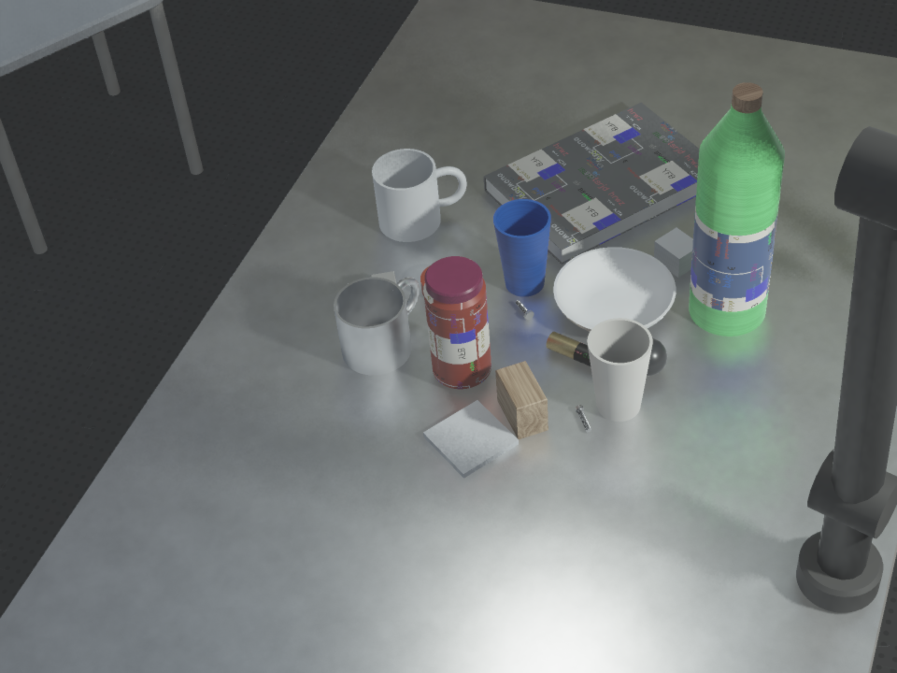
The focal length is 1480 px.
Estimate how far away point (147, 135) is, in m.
3.33
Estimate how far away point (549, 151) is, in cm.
189.0
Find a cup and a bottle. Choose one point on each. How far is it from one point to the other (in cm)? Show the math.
Cup: at (619, 379), depth ≈ 154.4 cm
Bottle: at (735, 218), depth ≈ 155.1 cm
Gap in the image plane ≈ 20.9 cm
Depth gap = 155.1 − 154.4 = 0.7 cm
Distance = √(gap in the image plane² + depth gap²) = √(20.9² + 0.7²) = 20.9 cm
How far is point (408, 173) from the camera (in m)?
1.84
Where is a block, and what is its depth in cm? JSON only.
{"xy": [675, 251], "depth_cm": 173.8}
